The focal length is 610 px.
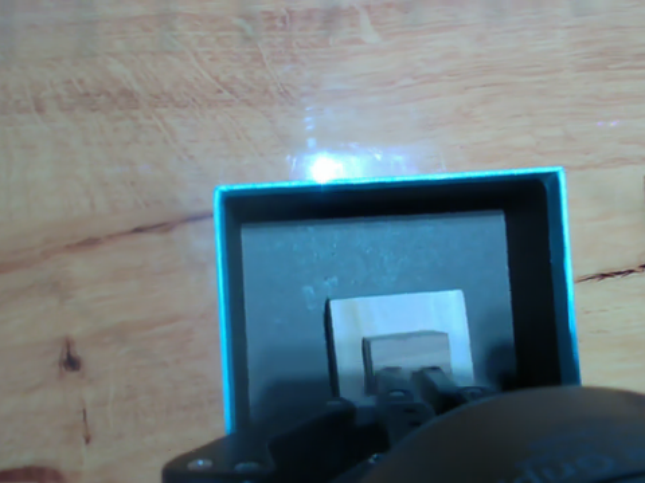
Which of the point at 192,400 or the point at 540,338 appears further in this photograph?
the point at 192,400

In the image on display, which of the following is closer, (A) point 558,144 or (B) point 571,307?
(B) point 571,307

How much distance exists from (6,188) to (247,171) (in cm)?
13.1

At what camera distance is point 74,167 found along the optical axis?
1.080ft

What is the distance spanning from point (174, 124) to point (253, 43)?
6.2cm

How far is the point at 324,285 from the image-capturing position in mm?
320

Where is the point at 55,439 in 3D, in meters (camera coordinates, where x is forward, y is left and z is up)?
(0.317, 0.140, -0.104)

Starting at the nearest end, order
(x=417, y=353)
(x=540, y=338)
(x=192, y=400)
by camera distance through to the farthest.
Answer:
(x=417, y=353) < (x=540, y=338) < (x=192, y=400)

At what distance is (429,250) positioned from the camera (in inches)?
12.71

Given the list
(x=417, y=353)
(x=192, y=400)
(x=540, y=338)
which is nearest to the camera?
(x=417, y=353)

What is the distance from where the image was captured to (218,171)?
330 millimetres

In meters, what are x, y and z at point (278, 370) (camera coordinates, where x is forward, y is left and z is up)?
(0.316, 0.023, -0.068)

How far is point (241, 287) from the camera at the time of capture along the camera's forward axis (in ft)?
1.021

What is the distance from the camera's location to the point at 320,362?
0.317 metres

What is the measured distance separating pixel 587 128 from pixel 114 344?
28.0 cm

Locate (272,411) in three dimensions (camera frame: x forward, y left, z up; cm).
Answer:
(31.4, 2.6, -8.8)

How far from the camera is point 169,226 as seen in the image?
327 millimetres

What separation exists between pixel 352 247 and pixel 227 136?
9.2 cm

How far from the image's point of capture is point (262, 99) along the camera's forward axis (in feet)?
1.093

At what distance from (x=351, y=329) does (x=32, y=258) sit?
0.183 metres

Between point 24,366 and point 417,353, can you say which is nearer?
point 417,353

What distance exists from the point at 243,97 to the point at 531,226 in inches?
6.49

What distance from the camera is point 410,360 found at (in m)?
0.244
